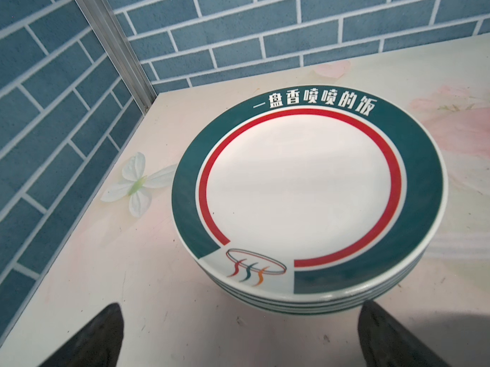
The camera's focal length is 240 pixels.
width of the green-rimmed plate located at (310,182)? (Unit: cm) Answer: 18.8
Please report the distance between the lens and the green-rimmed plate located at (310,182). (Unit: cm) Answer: 20.7
